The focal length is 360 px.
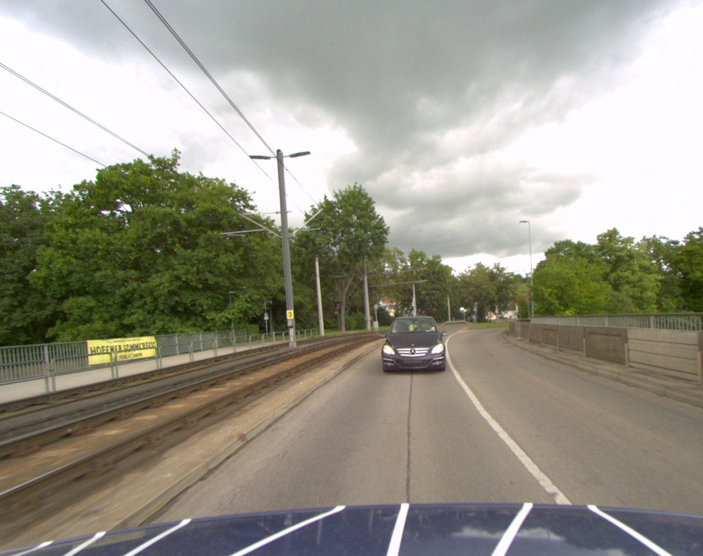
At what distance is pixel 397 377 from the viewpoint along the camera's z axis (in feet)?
28.6

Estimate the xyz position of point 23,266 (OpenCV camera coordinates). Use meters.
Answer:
(-24.89, -0.50, 32.73)

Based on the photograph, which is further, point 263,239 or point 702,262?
point 702,262

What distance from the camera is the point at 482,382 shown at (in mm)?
7475

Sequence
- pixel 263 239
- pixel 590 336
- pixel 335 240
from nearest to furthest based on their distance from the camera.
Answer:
pixel 590 336 < pixel 263 239 < pixel 335 240

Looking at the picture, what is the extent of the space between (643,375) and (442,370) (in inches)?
180

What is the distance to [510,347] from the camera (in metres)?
14.1

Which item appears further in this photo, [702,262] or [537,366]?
[702,262]

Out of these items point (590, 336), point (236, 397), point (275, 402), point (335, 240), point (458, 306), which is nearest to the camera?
point (275, 402)

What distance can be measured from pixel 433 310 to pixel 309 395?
231 ft

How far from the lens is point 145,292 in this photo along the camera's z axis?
26.0 meters

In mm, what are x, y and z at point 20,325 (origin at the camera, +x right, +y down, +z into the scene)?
(-24820, 3951, 31840)

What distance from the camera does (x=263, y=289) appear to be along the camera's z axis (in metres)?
31.4

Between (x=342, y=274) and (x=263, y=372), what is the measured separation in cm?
3030

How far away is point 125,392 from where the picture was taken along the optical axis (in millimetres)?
8971

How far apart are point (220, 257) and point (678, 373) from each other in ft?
98.8

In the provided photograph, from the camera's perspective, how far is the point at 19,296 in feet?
107

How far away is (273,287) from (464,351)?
22.9m

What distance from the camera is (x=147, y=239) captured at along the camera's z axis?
25.9m

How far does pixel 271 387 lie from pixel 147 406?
2.42 meters

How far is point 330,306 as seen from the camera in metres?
54.2

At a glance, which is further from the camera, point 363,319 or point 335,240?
point 363,319

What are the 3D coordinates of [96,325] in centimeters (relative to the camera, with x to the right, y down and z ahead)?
(-1546, 314, 2508)
